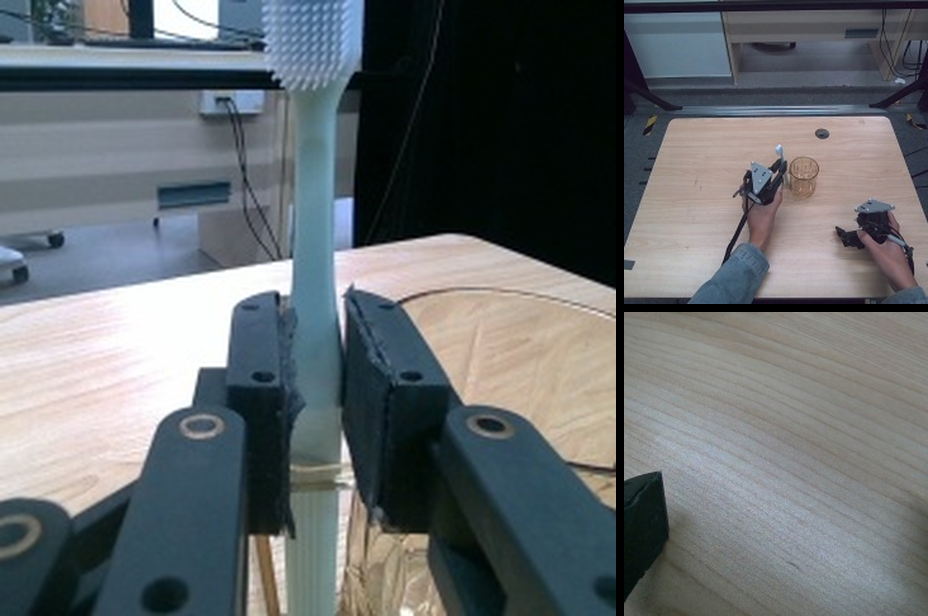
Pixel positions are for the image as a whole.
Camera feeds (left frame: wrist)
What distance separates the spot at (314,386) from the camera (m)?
0.105 m
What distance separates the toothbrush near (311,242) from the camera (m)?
0.104 m
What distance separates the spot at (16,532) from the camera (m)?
0.054 m
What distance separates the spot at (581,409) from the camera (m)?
0.166 m
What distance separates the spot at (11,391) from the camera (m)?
0.266 m
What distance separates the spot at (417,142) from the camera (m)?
1.379 m
